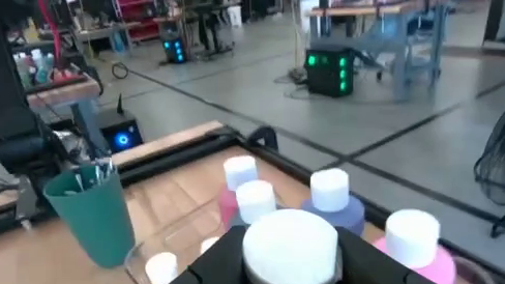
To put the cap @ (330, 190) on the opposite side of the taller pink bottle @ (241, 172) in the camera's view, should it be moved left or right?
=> Left
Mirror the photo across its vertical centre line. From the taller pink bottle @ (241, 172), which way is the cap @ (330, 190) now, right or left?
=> Left
